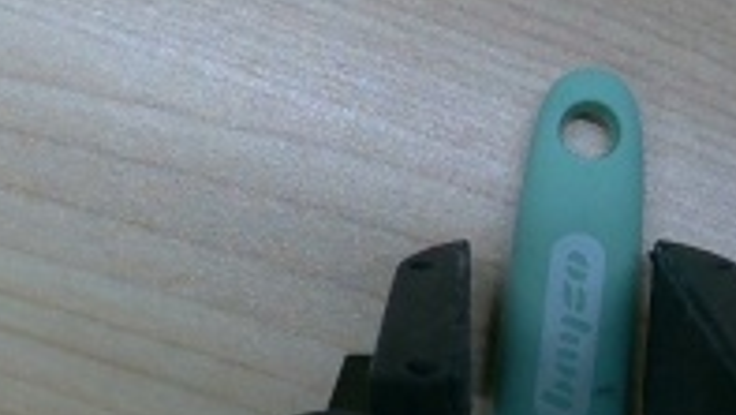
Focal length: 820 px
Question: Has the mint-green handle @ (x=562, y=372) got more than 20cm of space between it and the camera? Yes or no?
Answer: no

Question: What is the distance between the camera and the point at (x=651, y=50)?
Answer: It's about 11cm away.

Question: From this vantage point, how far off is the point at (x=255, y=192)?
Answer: 12cm from the camera.

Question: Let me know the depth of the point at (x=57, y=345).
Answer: 12cm, roughly.

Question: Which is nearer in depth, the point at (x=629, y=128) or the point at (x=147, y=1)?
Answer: Closer: the point at (x=629, y=128)

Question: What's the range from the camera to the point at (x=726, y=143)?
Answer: About 11cm.

